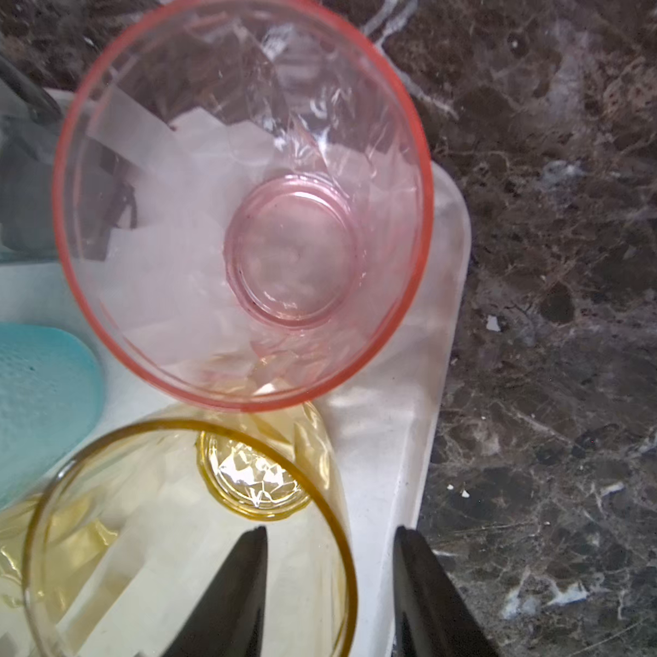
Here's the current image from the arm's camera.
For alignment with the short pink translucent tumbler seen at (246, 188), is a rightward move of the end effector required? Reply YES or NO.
NO

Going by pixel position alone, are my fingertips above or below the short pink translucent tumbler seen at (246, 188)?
below

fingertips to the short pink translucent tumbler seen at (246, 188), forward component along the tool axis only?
about 117 mm

